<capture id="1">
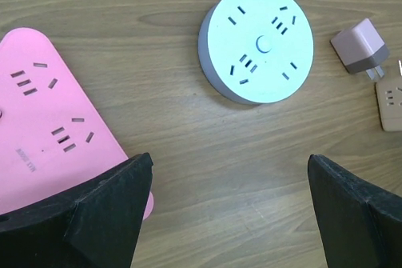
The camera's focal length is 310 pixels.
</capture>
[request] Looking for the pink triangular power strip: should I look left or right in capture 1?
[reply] Left.
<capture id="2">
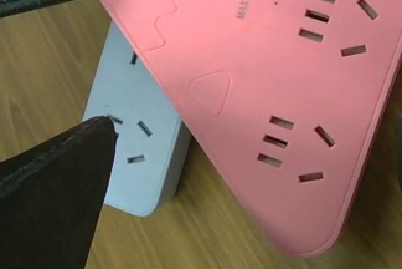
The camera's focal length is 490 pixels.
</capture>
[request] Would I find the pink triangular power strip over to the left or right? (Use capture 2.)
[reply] Right.
